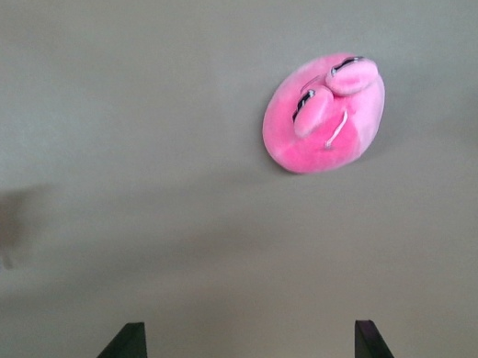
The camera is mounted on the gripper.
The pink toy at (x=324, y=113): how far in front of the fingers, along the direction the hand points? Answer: Approx. 28.0 centimeters
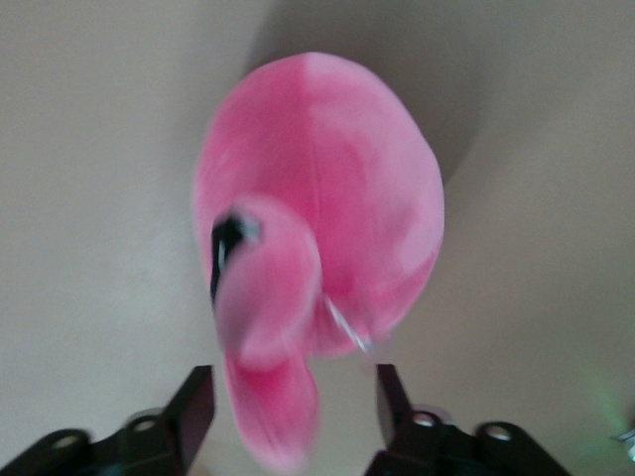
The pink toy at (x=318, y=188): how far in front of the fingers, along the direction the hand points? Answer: Approx. 2.8 centimeters
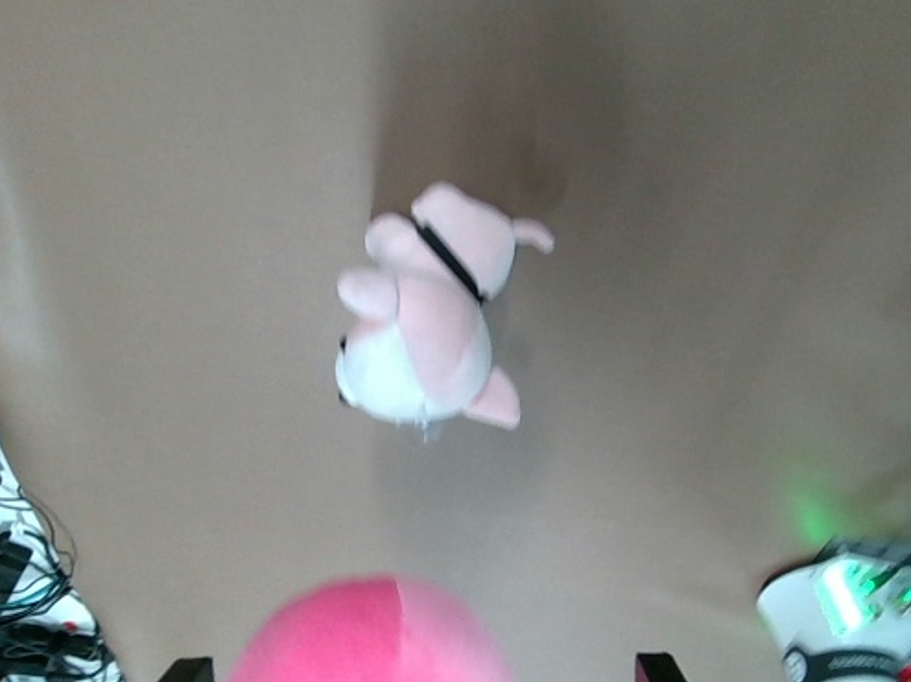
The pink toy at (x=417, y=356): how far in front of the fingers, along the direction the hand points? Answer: Approx. 32.7 centimeters
